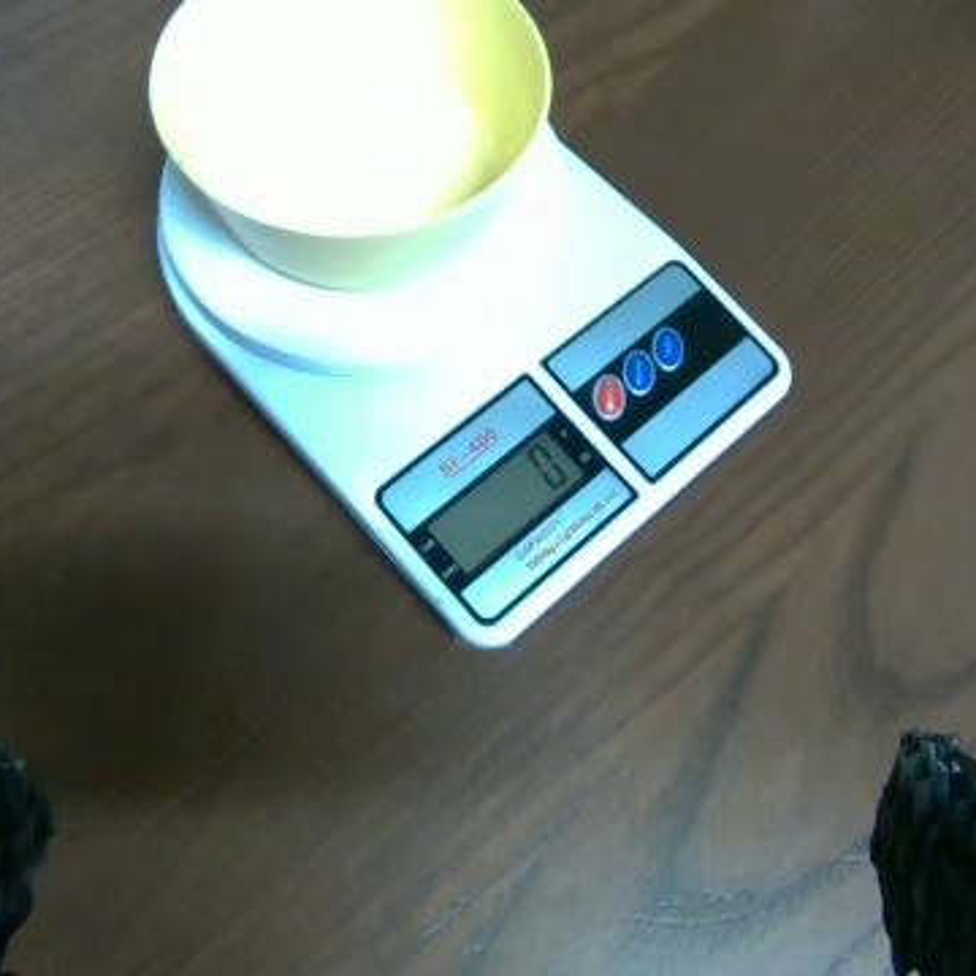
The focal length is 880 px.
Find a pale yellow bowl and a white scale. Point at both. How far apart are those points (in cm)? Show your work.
Pale yellow bowl: pixel (348, 109), depth ~ 29.9 cm
White scale: pixel (505, 397), depth ~ 29.1 cm
Difference across the image ~ 11.2 cm
Depth difference = 29.9 - 29.1 = 0.8 cm
Distance = sqrt(difference across the image**2 + depth difference**2) = sqrt(11.2**2 + 0.8**2) = 11.2 cm
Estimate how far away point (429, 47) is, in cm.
29.3
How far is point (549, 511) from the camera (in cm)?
28.1
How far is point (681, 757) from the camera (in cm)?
27.0
